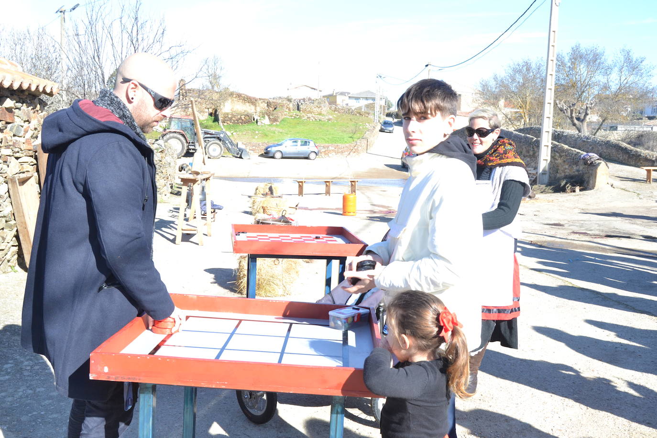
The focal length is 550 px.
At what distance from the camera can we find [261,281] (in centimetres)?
628

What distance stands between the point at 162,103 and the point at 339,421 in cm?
141

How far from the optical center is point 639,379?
14.2 feet

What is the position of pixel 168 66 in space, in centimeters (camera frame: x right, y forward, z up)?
(-67, 231, 64)

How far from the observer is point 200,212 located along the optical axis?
9.28 meters

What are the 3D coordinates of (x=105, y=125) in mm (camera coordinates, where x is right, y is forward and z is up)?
(-814, 2018, 340)

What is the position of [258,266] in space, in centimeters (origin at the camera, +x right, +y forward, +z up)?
(-80, 636, -54)

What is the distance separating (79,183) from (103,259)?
0.29m

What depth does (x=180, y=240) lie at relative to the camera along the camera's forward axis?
9125 millimetres

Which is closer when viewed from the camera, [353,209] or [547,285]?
[547,285]

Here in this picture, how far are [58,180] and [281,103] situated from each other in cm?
4703

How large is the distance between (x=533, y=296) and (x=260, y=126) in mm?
36222

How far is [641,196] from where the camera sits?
56.0 feet

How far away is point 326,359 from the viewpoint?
6.61 ft

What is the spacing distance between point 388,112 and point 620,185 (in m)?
59.3

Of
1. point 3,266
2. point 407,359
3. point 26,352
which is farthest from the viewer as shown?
point 3,266

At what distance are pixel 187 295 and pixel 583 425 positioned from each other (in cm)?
271

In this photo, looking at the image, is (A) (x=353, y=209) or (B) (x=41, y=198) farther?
(A) (x=353, y=209)

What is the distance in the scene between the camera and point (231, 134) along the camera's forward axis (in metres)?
37.1

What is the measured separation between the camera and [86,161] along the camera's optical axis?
1975 mm

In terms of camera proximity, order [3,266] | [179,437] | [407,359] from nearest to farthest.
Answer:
[407,359] < [179,437] < [3,266]

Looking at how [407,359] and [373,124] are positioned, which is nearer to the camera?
[407,359]

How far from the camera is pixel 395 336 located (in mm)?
2002
